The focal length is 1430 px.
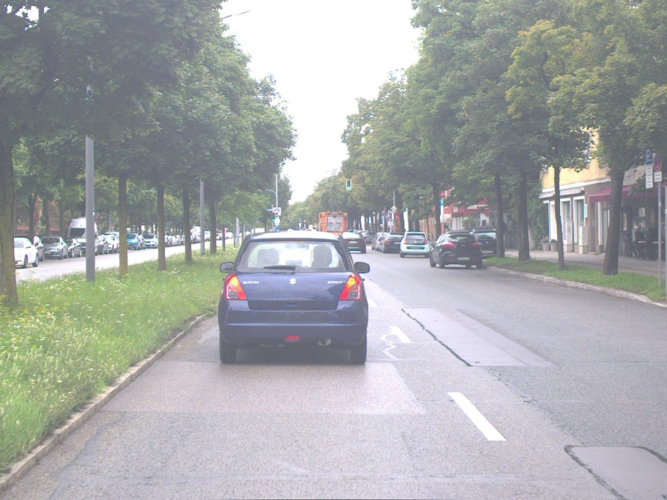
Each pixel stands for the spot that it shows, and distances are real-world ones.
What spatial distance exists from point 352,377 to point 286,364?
2.85 feet

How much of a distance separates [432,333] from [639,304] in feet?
32.9

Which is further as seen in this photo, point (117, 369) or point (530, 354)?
point (530, 354)

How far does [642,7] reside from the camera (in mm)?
39388

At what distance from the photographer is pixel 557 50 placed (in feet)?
130

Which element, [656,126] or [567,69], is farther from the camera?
[567,69]

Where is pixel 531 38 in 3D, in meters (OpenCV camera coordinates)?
(6.41, -6.78, 46.20)

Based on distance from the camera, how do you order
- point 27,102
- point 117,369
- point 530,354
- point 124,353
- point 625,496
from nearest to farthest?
point 625,496 → point 117,369 → point 124,353 → point 530,354 → point 27,102

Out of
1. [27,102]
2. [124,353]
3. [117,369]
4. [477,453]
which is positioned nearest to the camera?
[477,453]

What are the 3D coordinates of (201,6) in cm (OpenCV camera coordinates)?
(-182, -333, 1966)

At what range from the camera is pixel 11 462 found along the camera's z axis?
8.17 metres

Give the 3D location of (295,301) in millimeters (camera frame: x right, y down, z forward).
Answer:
(-402, 535, 15071)

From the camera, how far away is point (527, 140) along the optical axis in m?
46.4

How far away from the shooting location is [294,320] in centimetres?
1496

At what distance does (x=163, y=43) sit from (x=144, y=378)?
6191mm

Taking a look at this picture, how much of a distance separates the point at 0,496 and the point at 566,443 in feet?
14.0

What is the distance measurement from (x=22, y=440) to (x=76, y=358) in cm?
274

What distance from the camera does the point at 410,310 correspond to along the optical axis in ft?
86.8

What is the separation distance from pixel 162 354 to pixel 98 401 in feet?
15.0

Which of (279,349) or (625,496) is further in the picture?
(279,349)

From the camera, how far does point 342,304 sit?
1507 centimetres

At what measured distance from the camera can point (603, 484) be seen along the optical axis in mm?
8671

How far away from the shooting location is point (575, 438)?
10.5 metres
